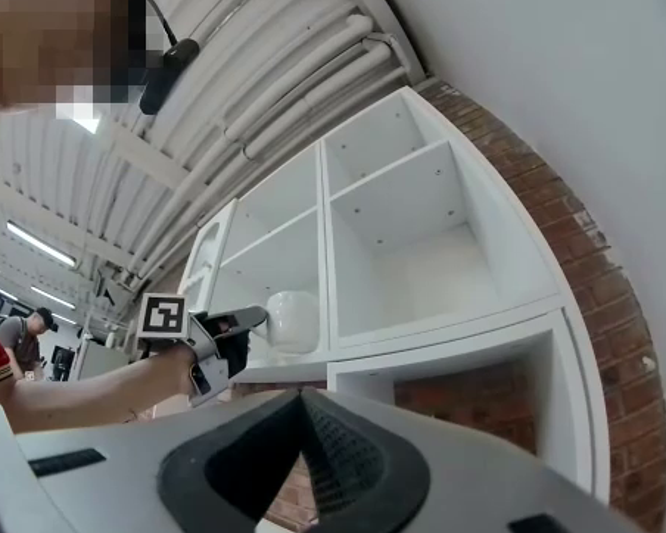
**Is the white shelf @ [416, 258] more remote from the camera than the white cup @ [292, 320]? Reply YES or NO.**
YES

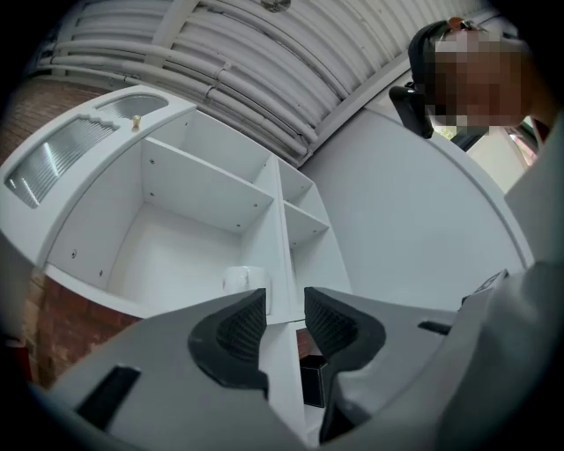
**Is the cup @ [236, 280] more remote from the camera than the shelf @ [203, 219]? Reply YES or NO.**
NO

